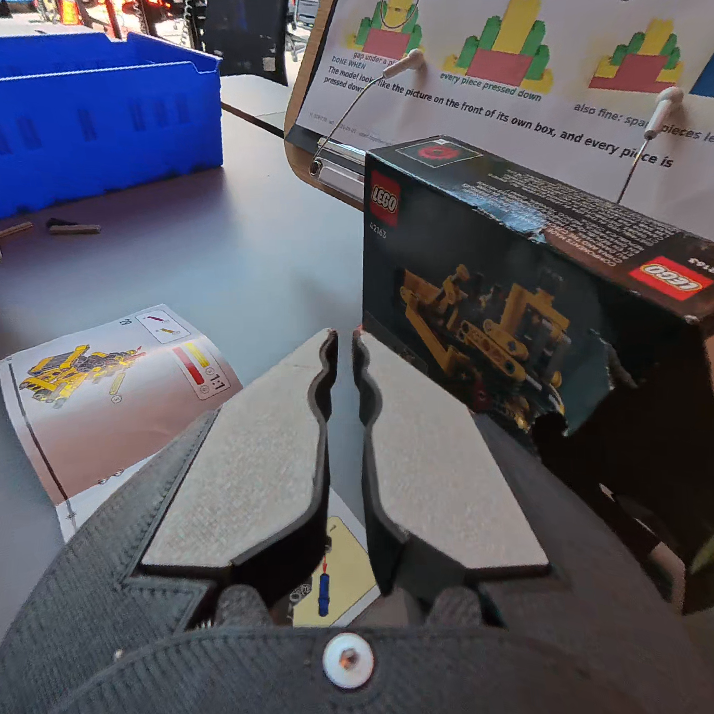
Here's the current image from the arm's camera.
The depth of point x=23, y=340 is 26.0cm.
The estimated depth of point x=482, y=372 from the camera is 17.7cm.
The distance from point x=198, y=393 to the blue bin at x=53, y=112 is 31.4cm.
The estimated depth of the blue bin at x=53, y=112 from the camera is 35.5cm.
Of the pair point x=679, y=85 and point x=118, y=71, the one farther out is point x=118, y=71.
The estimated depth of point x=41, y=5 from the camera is 476.5cm.
